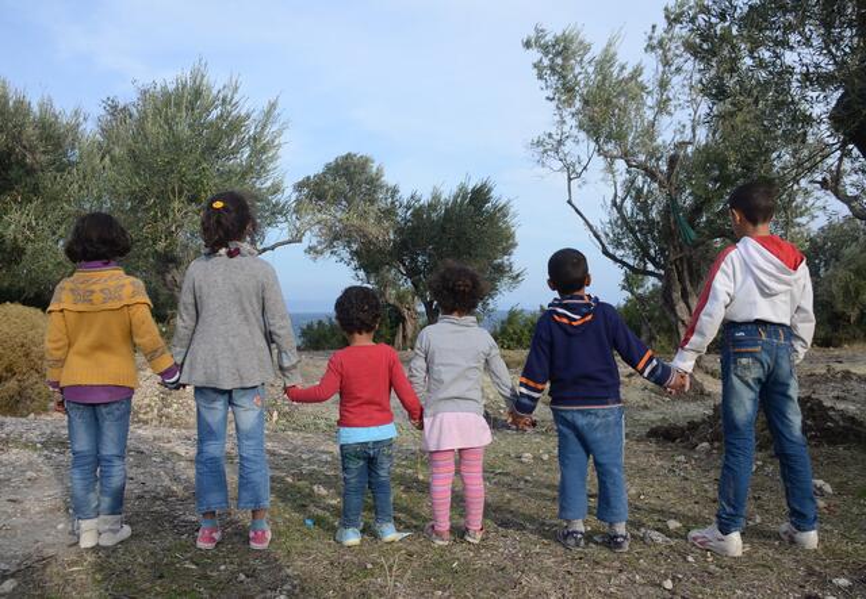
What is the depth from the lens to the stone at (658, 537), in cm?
435.9
